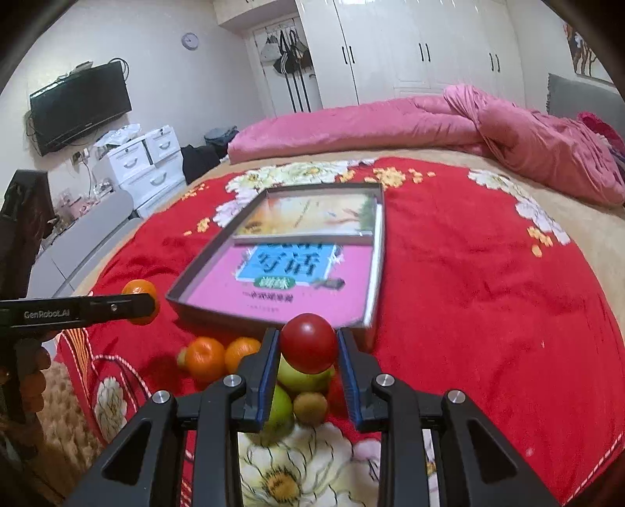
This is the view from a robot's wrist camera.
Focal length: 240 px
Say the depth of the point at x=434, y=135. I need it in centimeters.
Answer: 58.5
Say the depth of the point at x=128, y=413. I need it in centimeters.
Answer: 16.8
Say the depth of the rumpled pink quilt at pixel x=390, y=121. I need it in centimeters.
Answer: 62.8
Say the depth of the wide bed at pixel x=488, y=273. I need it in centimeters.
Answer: 21.4
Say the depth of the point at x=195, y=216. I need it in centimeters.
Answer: 47.1
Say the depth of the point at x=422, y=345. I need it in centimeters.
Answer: 17.7
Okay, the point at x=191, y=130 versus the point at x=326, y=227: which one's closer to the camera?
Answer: point at x=326, y=227
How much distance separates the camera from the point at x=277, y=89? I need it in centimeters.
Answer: 265.2
